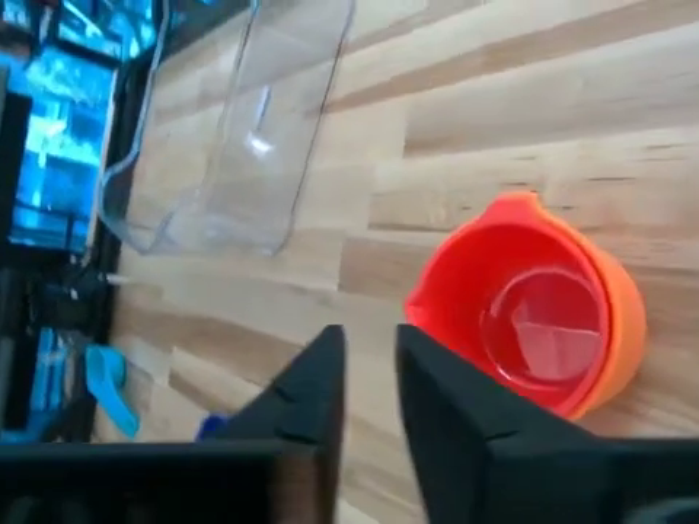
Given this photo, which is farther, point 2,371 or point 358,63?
point 2,371

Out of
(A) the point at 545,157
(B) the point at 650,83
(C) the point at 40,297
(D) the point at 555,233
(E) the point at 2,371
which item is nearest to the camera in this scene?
(D) the point at 555,233

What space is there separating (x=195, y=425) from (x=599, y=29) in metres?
0.44

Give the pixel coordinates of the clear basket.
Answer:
(242, 146)

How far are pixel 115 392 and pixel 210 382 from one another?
0.691ft

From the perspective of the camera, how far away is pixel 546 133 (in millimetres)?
240

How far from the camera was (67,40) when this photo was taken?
2.49m

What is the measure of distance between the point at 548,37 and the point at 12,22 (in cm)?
277.3

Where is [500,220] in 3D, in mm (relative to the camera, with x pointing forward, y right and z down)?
(190, 60, -17)

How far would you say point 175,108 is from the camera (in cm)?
59.8

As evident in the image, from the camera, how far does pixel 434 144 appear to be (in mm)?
289

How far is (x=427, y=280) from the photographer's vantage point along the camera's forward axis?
0.21 meters

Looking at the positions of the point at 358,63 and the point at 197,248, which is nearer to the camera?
the point at 358,63

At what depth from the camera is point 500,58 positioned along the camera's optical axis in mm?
265

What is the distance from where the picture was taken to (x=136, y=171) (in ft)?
2.21

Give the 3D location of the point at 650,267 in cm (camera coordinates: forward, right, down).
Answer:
(20.0, 12.5, 0.2)

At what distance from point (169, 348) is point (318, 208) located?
273 millimetres

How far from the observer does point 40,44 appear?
220.7 centimetres
